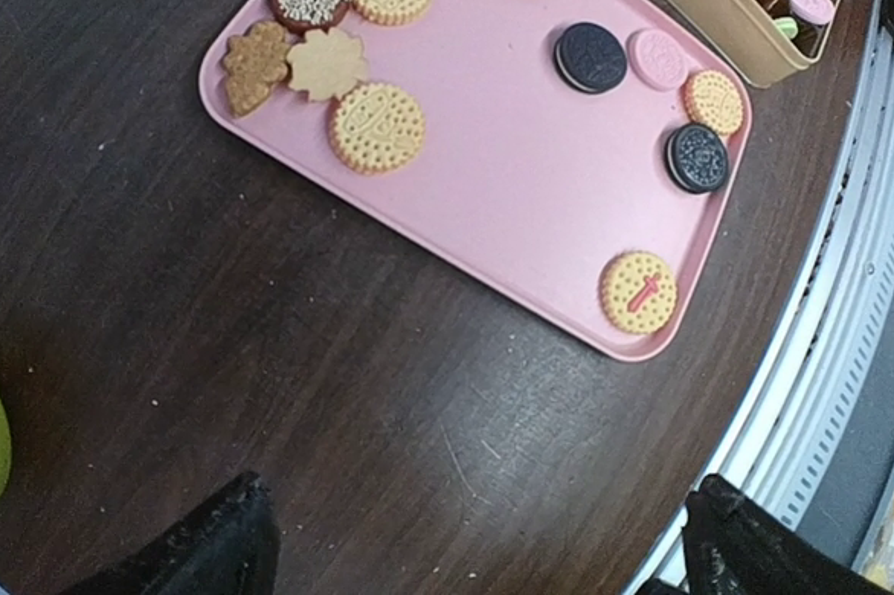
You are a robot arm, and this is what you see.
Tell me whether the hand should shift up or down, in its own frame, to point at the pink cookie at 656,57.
Move up.
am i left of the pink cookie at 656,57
yes
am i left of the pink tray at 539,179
yes
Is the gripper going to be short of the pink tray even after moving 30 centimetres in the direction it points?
no
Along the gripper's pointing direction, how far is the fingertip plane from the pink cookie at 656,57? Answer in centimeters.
Around 27.2 centimetres to go.
